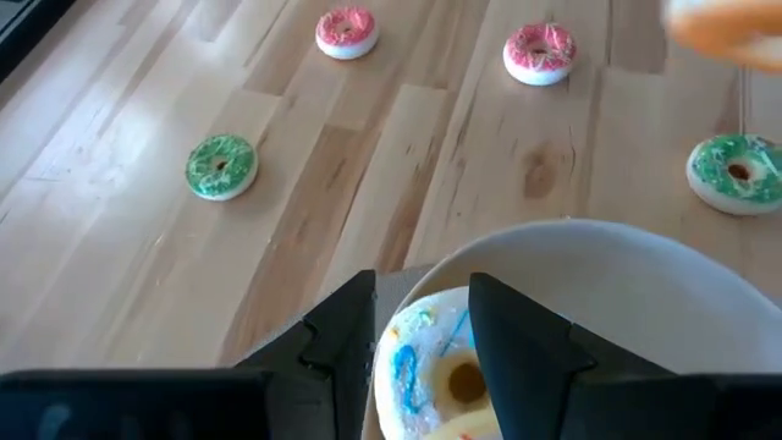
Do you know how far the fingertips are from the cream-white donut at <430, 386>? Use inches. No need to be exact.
3 inches
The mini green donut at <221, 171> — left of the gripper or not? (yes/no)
yes
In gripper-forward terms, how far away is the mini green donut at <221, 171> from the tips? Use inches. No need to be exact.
6 inches
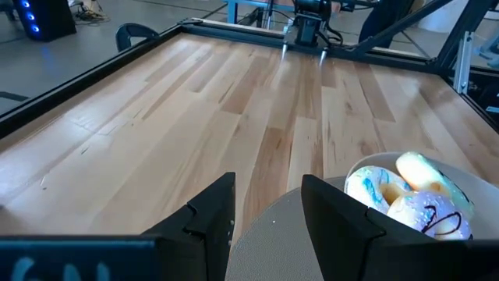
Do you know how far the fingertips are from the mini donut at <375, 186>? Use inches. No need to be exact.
7 inches
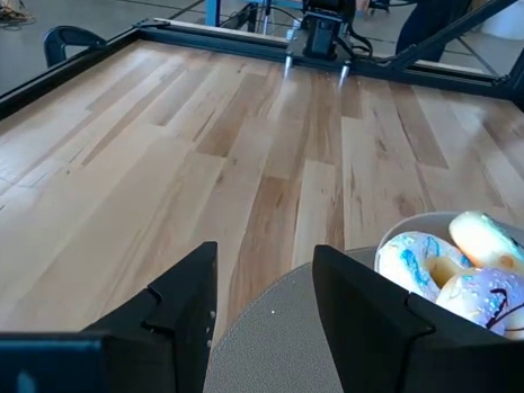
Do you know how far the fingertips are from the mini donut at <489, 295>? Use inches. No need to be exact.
6 inches
